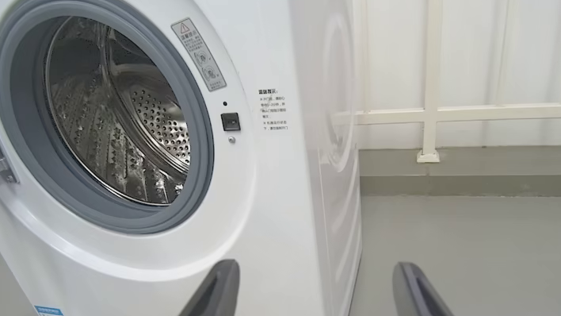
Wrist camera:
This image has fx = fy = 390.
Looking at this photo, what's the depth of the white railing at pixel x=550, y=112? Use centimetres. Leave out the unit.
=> 107.4
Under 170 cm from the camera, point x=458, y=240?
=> Yep
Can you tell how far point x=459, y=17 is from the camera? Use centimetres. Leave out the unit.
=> 110.1
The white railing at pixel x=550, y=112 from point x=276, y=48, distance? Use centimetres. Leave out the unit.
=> 100.4
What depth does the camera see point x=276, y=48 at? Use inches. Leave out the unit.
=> 16.3
